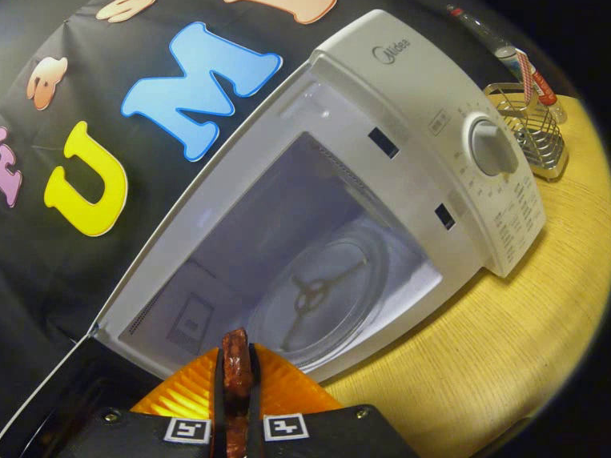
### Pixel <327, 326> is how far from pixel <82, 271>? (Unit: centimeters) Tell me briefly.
It comes to 73 centimetres.

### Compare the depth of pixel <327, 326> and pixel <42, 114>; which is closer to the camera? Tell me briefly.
I'd say pixel <327, 326>.

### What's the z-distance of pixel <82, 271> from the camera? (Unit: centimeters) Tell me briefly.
Close to 56 centimetres.

